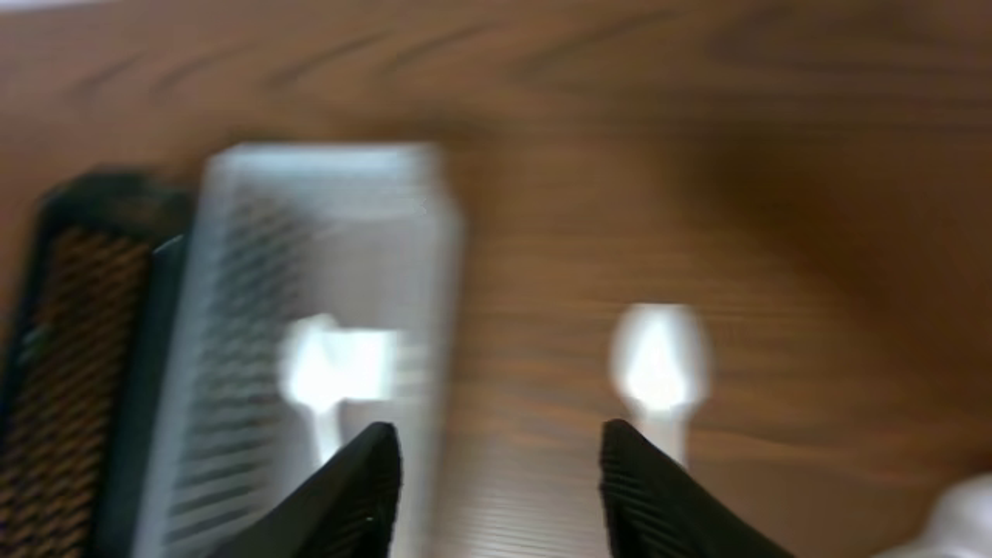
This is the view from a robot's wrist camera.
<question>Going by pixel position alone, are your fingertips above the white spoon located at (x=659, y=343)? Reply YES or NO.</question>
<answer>NO</answer>
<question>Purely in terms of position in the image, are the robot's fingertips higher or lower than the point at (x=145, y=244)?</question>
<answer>lower</answer>
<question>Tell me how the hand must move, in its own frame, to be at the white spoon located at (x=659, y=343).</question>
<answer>right 0.097 m, down 0.087 m and forward 0.181 m</answer>
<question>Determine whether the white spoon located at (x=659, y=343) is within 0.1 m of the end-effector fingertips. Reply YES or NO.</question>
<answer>NO</answer>
